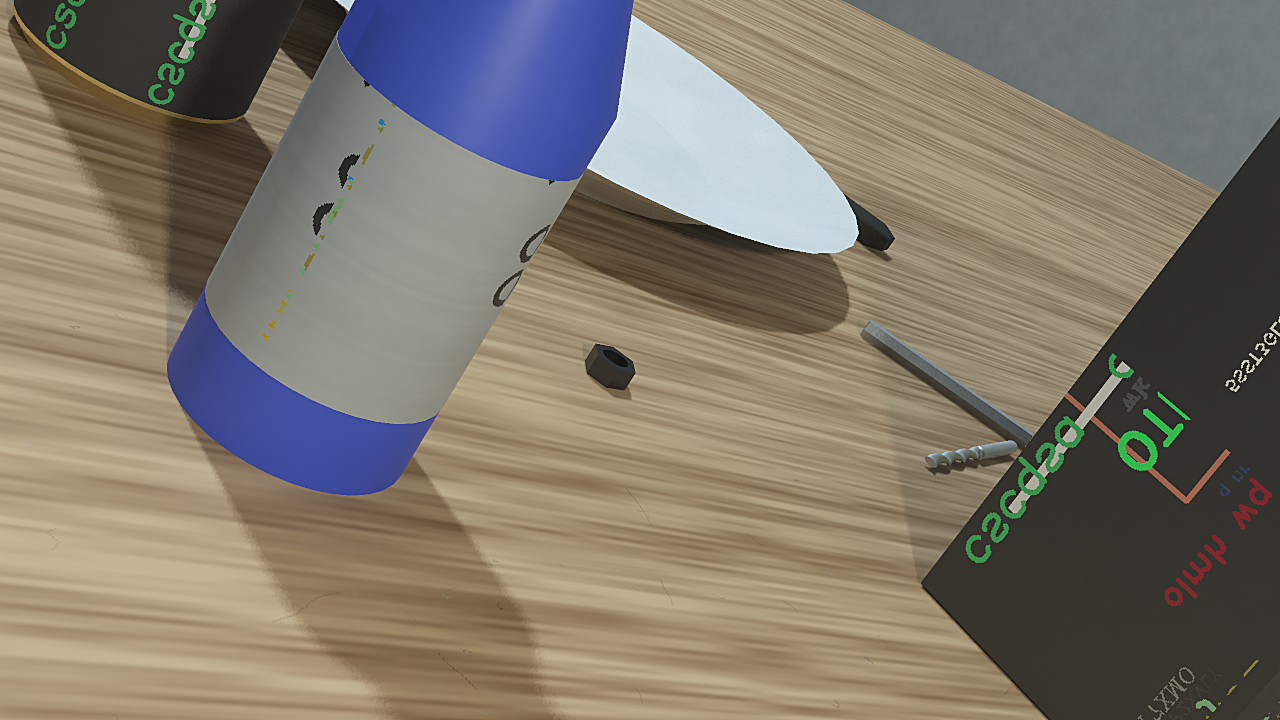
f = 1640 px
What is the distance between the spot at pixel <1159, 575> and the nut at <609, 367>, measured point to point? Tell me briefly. Close to 12.1 centimeters.
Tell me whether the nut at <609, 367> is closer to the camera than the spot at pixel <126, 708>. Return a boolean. False
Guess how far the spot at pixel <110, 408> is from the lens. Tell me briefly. The depth is 24.8 centimeters.
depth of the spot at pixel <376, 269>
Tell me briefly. It's 24.3 centimeters away.
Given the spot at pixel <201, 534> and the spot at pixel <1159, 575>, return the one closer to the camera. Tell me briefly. The spot at pixel <201, 534> is closer.
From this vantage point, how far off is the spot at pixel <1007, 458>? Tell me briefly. About 47.3 centimeters.
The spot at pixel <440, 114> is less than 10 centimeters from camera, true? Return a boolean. False
